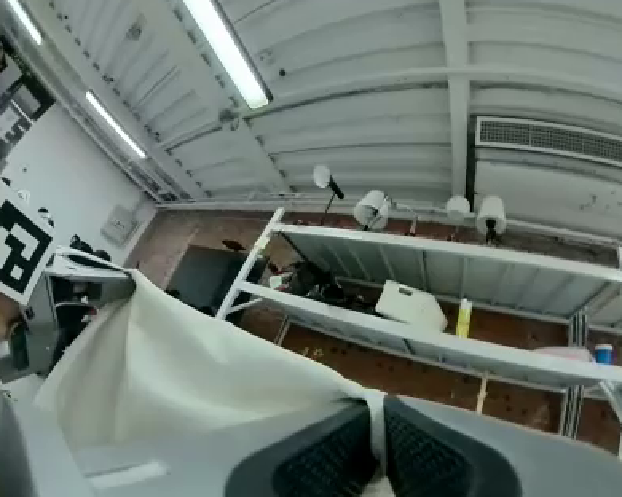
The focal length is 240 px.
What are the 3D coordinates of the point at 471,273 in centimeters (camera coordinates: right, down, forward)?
(79.3, 11.1, 102.3)

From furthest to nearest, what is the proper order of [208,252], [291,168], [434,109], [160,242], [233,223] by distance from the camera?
[160,242] → [233,223] → [291,168] → [208,252] → [434,109]

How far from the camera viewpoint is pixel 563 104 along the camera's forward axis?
0.817 m

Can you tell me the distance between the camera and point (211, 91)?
6.732 feet

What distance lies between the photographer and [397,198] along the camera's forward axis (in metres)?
2.252

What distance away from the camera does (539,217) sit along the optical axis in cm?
118.3

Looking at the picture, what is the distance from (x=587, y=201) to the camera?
864 millimetres

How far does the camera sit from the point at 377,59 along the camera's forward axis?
1314mm

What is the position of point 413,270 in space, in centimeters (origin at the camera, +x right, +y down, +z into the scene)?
(57.4, 11.6, 127.1)

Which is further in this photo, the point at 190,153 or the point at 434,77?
the point at 190,153

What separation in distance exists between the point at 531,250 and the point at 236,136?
9.212ft

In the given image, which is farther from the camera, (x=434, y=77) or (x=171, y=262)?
(x=171, y=262)

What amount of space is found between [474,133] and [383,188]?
3.528ft

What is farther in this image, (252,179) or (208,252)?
(252,179)

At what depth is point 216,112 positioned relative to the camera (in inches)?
85.26

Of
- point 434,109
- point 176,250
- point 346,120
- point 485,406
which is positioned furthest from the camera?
point 176,250

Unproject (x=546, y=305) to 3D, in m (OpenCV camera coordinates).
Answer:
(1.265, 0.286, 0.886)

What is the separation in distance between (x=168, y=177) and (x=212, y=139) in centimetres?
173.2

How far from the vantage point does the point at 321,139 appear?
2126 mm

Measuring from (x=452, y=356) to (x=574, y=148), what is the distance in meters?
1.343

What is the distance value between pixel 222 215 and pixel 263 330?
6.478ft

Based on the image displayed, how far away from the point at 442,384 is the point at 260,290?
1.173m

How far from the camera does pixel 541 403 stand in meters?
0.751
